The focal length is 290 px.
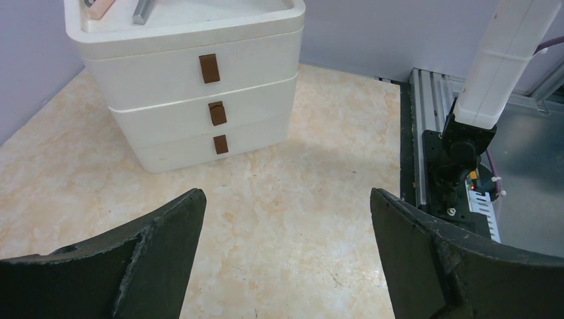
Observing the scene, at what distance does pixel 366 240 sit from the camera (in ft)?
1.497

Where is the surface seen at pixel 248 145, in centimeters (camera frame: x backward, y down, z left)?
(-51.9, -2.4, 6.9)

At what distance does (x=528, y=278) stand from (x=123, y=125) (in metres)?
0.437

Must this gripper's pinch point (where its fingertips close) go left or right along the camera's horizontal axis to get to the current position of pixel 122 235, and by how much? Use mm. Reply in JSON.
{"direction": "left", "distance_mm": 50}

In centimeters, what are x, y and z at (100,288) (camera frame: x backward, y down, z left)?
(-6.7, 3.1, 4.4)

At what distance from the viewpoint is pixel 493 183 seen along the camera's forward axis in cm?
53.3

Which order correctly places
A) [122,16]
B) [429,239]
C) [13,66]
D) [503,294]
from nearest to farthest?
[503,294], [429,239], [122,16], [13,66]

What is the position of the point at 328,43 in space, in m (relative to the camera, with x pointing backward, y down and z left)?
(-0.730, -0.295, -0.107)

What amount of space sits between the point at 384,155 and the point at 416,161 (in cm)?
6.1

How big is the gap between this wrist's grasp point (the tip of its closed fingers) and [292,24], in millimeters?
284

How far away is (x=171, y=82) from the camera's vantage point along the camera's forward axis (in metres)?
0.359

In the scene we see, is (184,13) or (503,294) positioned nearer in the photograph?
(503,294)

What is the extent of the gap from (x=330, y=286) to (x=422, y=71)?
0.583m

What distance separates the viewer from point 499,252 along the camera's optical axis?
69 mm

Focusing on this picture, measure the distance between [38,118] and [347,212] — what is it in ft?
1.972

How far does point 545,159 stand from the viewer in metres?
0.585

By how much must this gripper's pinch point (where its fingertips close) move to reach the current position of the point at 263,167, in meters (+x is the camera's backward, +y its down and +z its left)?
(-0.371, -0.005, 0.041)

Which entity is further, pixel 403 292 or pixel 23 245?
pixel 23 245

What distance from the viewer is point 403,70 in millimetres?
741

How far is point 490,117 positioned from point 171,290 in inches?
17.55

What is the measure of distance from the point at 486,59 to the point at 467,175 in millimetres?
213

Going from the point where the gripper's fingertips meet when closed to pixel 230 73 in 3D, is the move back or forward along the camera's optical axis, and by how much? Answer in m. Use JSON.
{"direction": "forward", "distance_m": 0.231}

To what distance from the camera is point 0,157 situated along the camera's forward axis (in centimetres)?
48.7

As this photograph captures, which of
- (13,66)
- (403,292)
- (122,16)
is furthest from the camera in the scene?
(13,66)

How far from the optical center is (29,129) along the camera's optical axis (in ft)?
1.719

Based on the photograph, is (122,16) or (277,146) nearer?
(122,16)

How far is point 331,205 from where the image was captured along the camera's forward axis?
0.487 m
